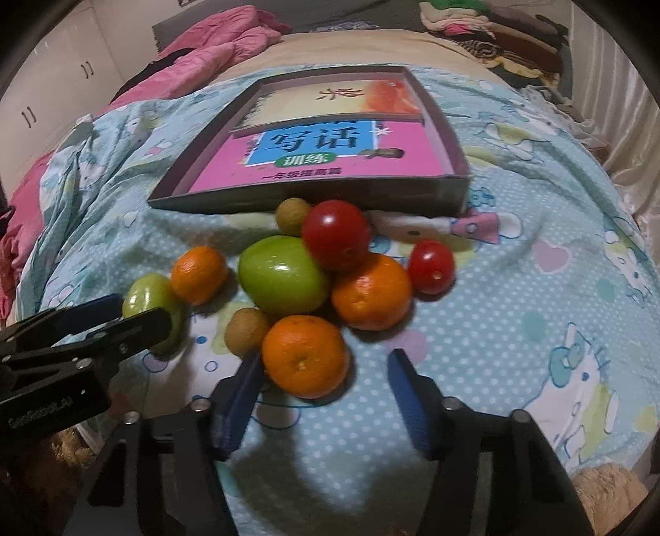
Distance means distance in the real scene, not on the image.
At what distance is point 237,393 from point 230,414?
0.034 ft

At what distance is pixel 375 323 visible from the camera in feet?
0.376

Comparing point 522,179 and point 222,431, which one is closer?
point 222,431

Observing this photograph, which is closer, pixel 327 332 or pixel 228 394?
pixel 228 394

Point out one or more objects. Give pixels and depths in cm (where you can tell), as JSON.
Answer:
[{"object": "big green fruit", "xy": [282, 274], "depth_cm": 11.6}, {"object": "pink quilt", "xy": [214, 45]}, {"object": "yellow-green fruit", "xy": [144, 297], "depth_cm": 12.3}, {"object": "shallow grey box", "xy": [447, 142], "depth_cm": 14.7}]

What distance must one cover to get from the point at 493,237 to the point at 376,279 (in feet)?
0.284

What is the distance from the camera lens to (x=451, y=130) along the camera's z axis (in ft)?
0.462

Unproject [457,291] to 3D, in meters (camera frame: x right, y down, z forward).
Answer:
(0.070, 0.001, 0.123)

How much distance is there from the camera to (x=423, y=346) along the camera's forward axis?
0.379 ft

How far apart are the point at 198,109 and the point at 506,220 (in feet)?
1.541

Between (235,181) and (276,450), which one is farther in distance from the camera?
(235,181)

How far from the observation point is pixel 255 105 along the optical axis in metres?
0.260

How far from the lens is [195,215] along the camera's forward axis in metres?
0.149

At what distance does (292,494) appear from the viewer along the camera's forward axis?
93 millimetres

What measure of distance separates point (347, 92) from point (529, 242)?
10.24 inches

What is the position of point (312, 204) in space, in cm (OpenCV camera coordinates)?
(-0.8, -4.9, 14.0)

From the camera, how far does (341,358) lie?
0.108 meters

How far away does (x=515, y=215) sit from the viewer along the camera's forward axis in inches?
4.81
